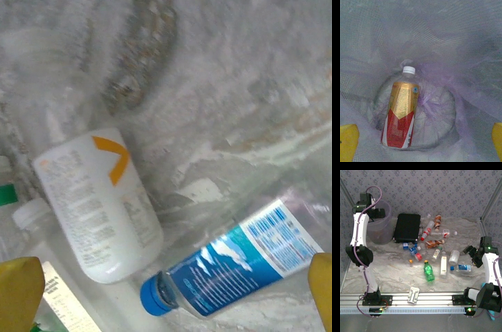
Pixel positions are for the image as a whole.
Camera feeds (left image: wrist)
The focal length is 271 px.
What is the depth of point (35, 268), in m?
0.090
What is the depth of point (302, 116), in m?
0.177
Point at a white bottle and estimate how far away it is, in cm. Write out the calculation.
Position in the image: (101, 207)
Edges: (34, 169), (117, 131)
Size in pixels = √((117 − 34)² + (169 − 131)²) = 91 px
Real size ≈ 6.3 cm
Depth = focal length × real size ÷ size in pixels = 271 × 6.3 ÷ 91 = 18.8 cm
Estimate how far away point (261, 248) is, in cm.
15.2
